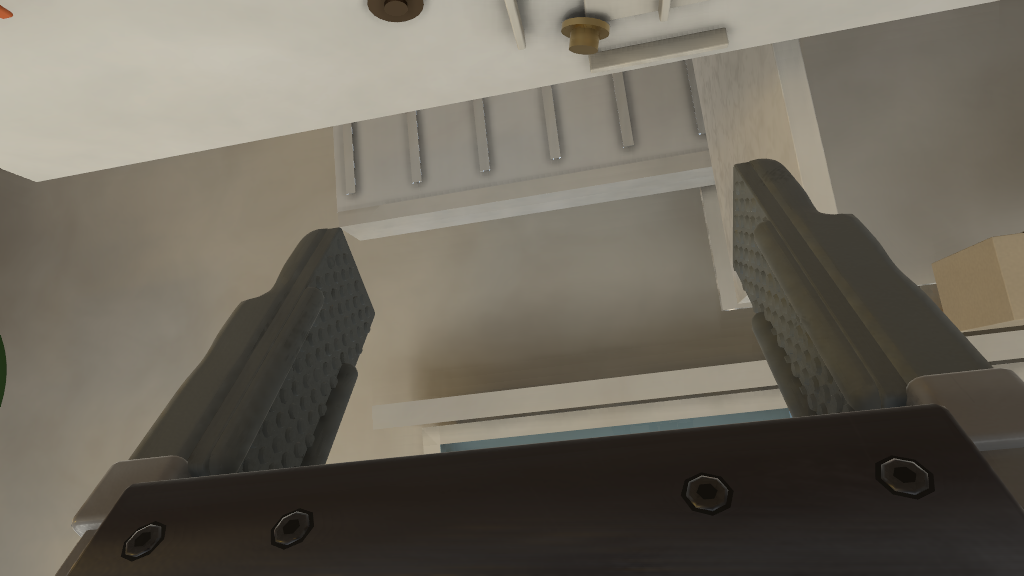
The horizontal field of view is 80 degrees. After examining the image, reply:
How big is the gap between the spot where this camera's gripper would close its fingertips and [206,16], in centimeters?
50.4

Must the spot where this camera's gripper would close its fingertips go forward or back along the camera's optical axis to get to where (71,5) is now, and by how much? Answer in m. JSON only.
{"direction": "forward", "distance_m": 0.337}

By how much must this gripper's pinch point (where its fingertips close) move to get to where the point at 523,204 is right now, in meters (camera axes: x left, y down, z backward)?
(-0.022, -0.195, -1.342)

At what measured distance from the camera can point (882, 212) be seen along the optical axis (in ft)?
4.74

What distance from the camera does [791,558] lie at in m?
0.05

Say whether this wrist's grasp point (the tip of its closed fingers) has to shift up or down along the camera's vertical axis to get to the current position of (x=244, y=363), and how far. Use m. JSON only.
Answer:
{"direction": "down", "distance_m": 0.024}

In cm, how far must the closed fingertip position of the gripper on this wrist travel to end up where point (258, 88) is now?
58.5

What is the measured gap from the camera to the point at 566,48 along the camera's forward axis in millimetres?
623

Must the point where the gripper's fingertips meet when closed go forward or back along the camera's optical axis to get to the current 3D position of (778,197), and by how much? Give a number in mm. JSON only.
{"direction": "back", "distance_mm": 32}

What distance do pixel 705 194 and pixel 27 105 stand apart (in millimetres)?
1334

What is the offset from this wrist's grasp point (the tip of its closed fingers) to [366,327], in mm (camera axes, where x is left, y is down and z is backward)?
(44, 21, -5)

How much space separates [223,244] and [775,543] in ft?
7.30

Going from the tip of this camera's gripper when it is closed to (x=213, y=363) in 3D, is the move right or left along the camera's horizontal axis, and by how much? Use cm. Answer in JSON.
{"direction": "left", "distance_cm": 6.1}

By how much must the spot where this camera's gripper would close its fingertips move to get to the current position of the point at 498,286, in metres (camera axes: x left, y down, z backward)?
(0.048, 0.006, -1.698)

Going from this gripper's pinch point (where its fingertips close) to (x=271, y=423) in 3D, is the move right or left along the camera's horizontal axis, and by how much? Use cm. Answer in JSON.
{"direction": "left", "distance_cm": 4.9}

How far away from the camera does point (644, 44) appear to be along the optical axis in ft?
2.06

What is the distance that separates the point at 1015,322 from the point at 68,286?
2629 millimetres

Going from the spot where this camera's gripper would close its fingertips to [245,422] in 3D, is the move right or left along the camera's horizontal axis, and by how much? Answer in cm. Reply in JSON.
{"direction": "left", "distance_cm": 5.0}

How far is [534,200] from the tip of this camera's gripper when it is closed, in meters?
1.34

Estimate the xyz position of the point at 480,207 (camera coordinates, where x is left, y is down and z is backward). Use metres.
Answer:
(0.077, -0.197, -1.483)
